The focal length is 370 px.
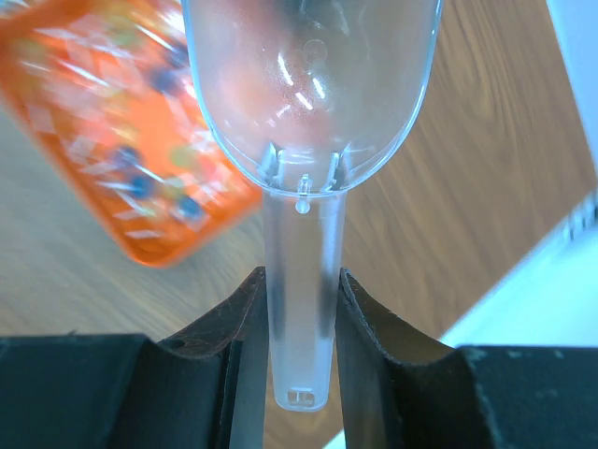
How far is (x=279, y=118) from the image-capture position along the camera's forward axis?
101 mm

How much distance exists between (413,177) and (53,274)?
1.158 ft

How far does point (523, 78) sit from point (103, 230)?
491 mm

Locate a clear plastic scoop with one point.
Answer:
[308,83]

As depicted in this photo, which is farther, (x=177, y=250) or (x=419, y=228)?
(x=419, y=228)

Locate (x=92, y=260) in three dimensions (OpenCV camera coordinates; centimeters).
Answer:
(-17.7, 2.5, 30.2)

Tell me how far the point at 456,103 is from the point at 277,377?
381 mm

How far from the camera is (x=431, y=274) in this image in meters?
0.432

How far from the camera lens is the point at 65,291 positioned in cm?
29.8

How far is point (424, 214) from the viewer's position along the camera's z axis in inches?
16.41

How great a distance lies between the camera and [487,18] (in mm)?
410

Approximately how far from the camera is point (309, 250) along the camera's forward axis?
11.5cm

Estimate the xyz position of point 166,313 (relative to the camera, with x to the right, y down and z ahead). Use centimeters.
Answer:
(-12.6, 7.5, 33.0)

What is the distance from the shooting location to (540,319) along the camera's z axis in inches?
18.82

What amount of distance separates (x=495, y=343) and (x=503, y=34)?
0.501 metres

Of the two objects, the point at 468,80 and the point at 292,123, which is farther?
the point at 468,80

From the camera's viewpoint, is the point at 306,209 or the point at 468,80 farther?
the point at 468,80

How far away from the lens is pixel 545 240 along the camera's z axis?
0.497 m
